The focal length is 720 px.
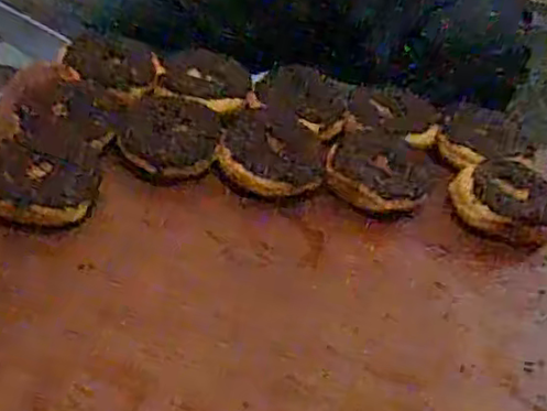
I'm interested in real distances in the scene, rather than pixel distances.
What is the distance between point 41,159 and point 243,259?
0.199 m

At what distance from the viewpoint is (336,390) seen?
0.518m

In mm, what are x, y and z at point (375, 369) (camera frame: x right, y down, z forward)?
(78, 125, 545)

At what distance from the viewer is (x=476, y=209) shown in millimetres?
679

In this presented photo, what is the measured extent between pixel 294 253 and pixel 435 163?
7.10 inches

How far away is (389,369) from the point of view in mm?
547

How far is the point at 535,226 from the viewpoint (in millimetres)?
674

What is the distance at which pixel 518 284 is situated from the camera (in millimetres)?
639

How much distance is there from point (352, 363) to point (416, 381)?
0.162 ft

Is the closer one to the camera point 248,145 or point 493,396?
point 493,396

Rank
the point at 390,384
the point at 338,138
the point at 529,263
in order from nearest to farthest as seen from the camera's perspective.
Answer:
the point at 390,384, the point at 529,263, the point at 338,138

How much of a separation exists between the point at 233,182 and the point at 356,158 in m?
0.125

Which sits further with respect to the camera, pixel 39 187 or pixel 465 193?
pixel 465 193

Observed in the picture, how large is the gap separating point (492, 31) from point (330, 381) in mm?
532

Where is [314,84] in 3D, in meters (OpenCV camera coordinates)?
(0.043, -0.128, 0.787)

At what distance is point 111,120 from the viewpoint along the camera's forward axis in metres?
0.695

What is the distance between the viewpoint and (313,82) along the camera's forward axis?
791 millimetres

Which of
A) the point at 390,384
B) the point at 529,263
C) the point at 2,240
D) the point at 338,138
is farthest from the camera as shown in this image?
the point at 338,138

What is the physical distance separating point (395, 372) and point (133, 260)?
0.789ft

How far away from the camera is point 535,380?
1.849 feet

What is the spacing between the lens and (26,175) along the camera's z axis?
2.012 feet

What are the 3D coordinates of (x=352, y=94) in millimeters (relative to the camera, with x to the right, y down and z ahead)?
(83, -117, 784)

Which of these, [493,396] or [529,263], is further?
[529,263]
